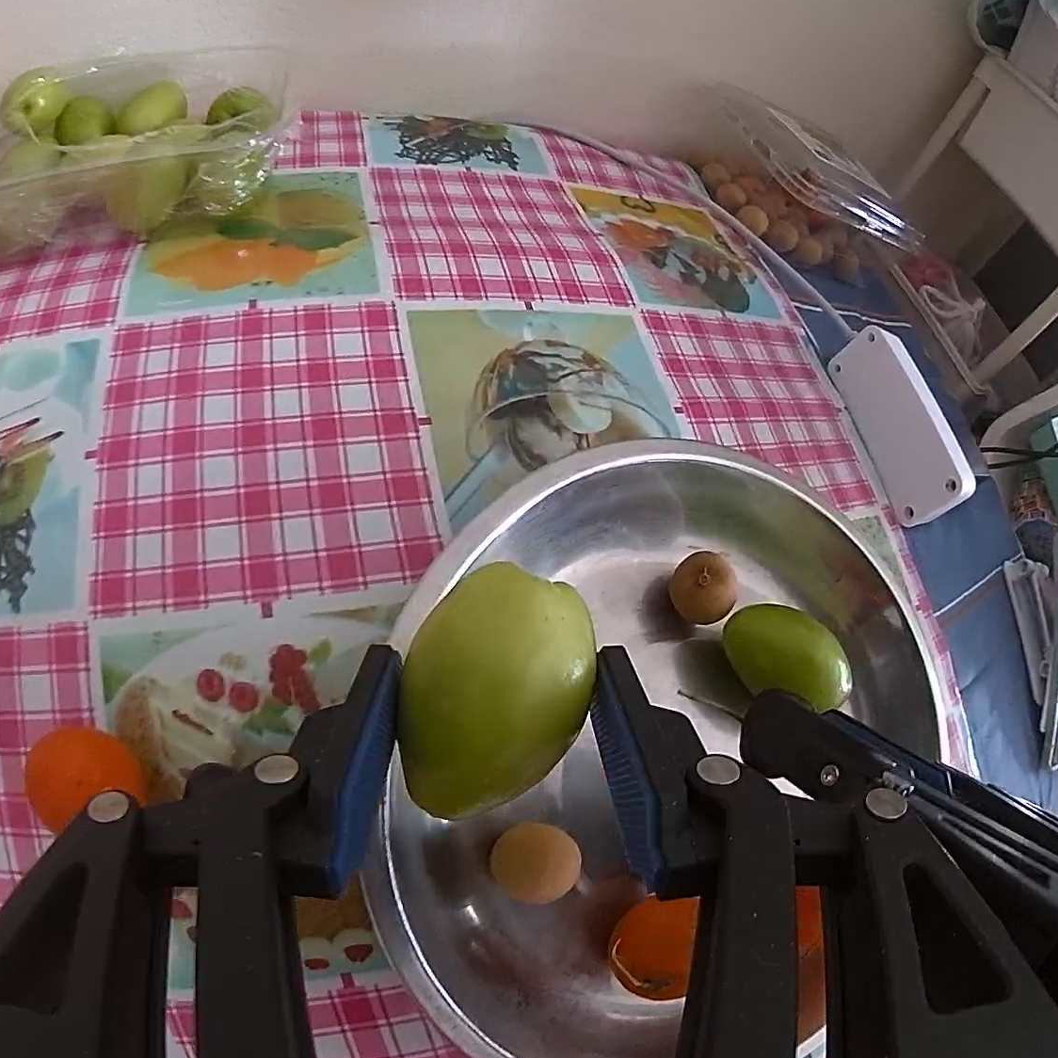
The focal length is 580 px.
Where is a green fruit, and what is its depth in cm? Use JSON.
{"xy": [497, 679], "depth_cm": 10.3}
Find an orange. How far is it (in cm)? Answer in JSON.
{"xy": [73, 764], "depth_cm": 10.7}
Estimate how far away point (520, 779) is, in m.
0.108
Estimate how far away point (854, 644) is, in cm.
21.3
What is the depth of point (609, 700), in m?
0.103
